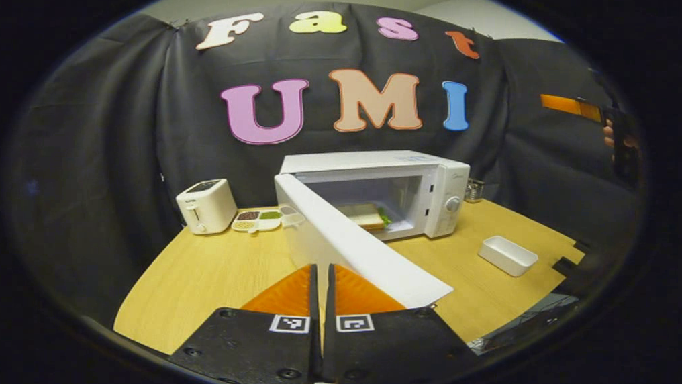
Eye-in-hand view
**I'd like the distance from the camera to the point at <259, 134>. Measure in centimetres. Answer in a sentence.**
The camera is separated from the point at <259, 134> by 66.7 cm.

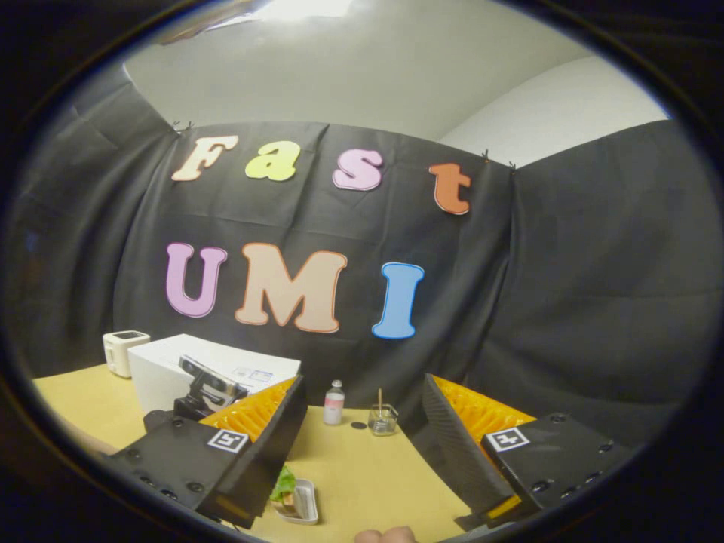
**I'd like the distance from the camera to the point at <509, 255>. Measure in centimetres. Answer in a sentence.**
The camera is separated from the point at <509, 255> by 91.1 cm.

